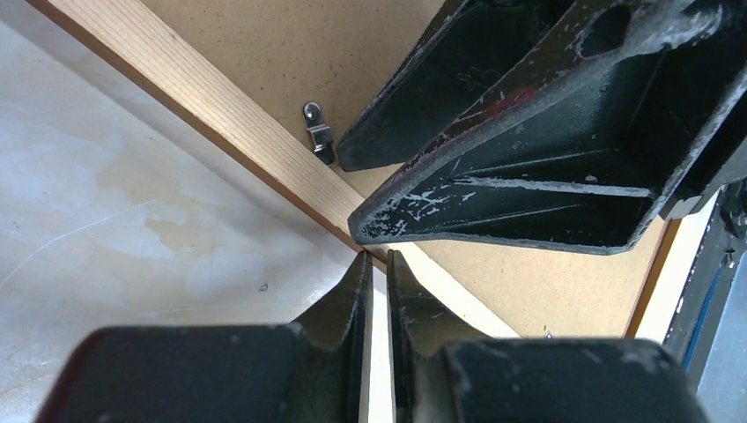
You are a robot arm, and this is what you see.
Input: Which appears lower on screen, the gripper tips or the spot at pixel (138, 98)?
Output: the gripper tips
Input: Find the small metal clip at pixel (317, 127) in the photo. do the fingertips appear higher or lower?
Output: lower
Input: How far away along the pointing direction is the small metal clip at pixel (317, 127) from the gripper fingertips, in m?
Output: about 0.029 m
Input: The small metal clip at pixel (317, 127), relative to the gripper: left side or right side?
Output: left
